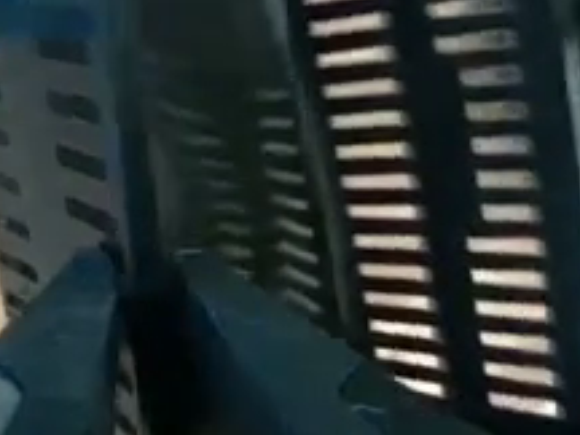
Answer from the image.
The 3D distance between the spot at (535, 6) and the spot at (6, 393) comes to 11.7 centimetres.
The offset in depth of the spot at (374, 210) relative to the spot at (6, 393) is 11.4 centimetres.
The spot at (468, 194) is more remote from the camera than the spot at (366, 401) by 9.8 centimetres.
In camera coordinates, the spot at (535, 6) has a depth of 15.3 centimetres.
The spot at (508, 406) appears at a camera distance of 17.7 centimetres.
